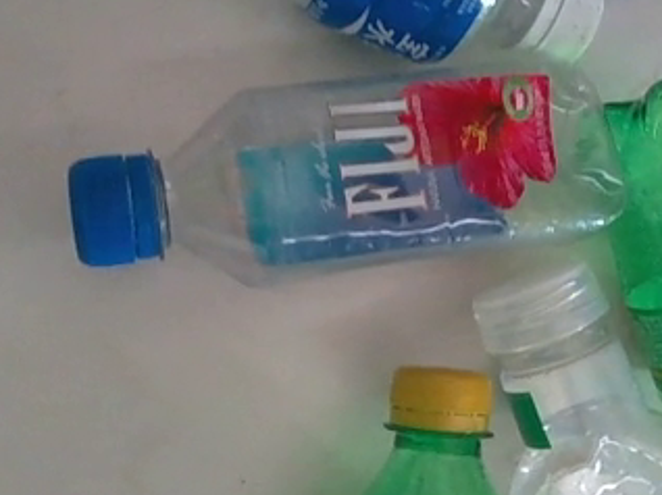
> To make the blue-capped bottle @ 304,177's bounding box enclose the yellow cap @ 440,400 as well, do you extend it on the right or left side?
right
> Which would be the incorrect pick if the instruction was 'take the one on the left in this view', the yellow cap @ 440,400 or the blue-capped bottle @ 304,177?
the yellow cap
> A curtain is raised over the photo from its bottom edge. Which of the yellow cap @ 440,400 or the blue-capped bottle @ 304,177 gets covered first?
the yellow cap
